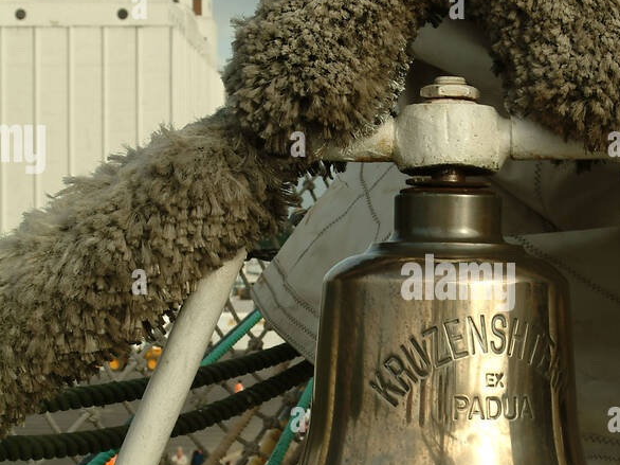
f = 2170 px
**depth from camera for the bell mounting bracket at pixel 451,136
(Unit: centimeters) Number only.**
145.4

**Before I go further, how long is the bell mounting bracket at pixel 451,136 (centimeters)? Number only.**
19.7

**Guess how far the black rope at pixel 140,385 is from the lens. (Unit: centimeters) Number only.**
185.3

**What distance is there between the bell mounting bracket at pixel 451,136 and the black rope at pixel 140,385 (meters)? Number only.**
0.511

